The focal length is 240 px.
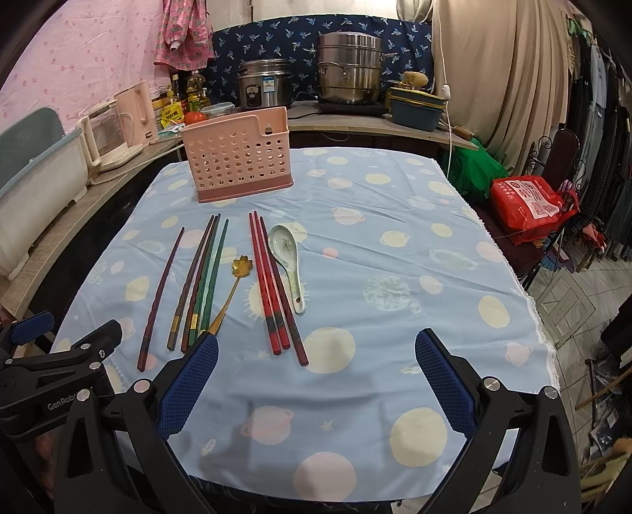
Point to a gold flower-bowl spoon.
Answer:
(232, 292)

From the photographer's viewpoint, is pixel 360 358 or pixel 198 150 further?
pixel 198 150

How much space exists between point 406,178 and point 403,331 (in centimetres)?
35.1

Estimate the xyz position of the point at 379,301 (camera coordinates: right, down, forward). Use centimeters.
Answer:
(6.4, 3.8, 25.1)

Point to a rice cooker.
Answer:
(265, 89)

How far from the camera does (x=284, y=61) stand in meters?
0.794

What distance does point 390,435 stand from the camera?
15.5cm

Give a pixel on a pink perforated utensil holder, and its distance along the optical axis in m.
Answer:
(238,155), 0.371 m

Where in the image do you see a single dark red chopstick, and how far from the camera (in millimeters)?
[160,292], 263 millimeters

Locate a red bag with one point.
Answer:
(529, 205)

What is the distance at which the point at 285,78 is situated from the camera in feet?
2.762

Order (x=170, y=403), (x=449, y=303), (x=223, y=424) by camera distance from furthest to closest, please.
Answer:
(x=449, y=303) → (x=223, y=424) → (x=170, y=403)

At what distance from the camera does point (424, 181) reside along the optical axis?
1.516 ft

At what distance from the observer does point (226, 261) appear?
0.987ft

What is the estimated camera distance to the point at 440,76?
0.806 meters

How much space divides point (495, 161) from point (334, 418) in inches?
49.72

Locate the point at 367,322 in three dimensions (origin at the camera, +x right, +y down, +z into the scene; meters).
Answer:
(0.048, 0.056, 0.234)

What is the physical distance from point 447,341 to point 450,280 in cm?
8.6

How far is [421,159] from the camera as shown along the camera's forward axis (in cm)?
57.1

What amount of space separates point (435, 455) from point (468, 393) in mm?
142

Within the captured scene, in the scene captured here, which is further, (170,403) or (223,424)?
(223,424)

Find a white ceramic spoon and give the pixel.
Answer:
(288, 261)

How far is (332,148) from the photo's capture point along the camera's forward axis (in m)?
0.596
